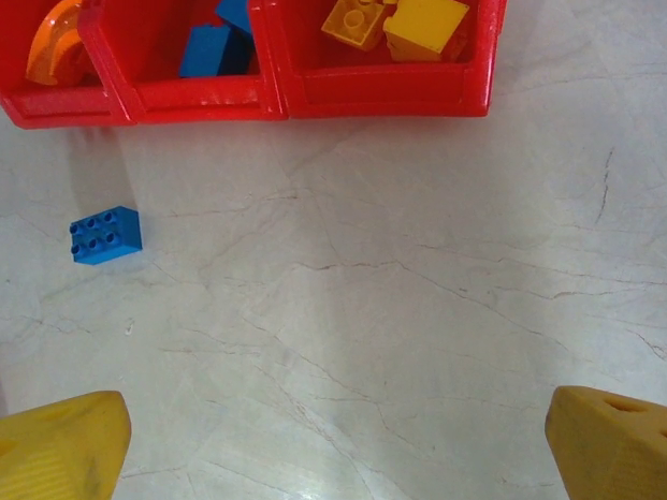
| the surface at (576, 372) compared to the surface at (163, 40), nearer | the surface at (576, 372) |
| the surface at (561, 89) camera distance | 25 centimeters |
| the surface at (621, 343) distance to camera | 22 centimeters |
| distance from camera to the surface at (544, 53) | 26 centimeters |
